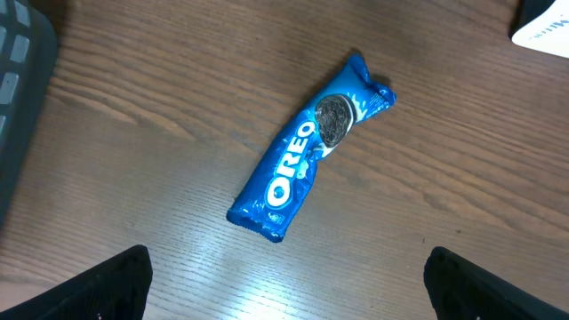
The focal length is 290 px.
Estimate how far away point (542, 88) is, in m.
0.295
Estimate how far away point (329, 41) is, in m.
0.288
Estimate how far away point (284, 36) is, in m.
0.287
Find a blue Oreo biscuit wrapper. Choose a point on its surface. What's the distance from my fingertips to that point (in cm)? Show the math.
Where the fingertips would meet: at (284, 263), depth ≈ 9.5 cm
Blue Oreo biscuit wrapper: at (354, 97), depth ≈ 26.1 cm
Forward = object depth − fingertip depth = 26.1 − 9.5 = 16.6 cm
Right of the fingertips ≈ 6.2 cm
Down from the fingertips ≈ -9.1 cm
Distance = √(forward² + right² + down²) = √(16.6² + 6.2² + (-9.1)²) = 19.9 cm
